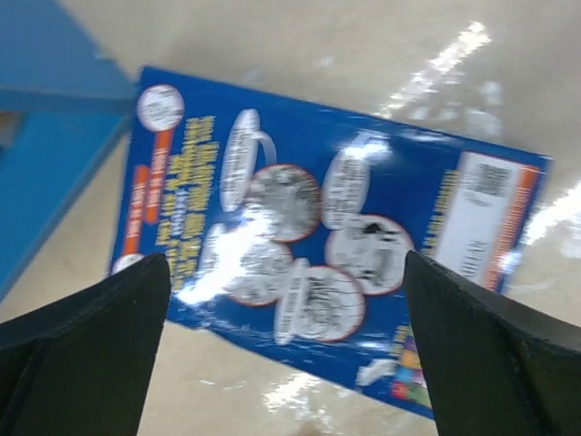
### Could you check if the surface at (532, 263) is closer to the camera than 9 cm?
No

### Could you estimate how far the blue book located at (313, 238) is from the camera?
Roughly 20.3 cm

### Which one is closer to the lens, the surface at (556, 27) or the surface at (55, 356), in this image?
The surface at (55, 356)

